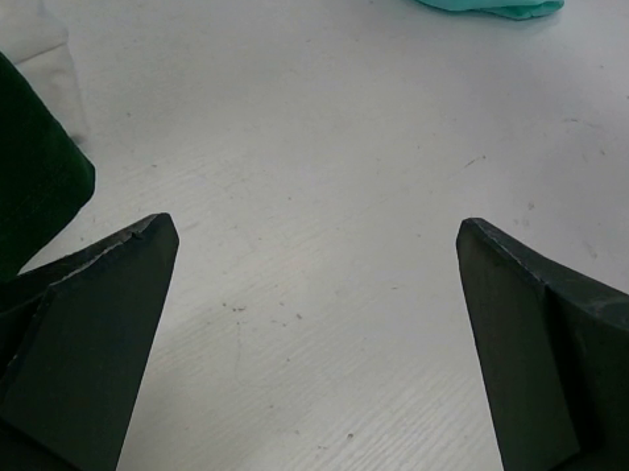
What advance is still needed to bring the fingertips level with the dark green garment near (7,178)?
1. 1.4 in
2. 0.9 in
2

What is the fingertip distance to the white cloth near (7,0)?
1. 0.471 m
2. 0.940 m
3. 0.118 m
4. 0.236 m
4

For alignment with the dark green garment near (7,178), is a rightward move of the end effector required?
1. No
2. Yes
1

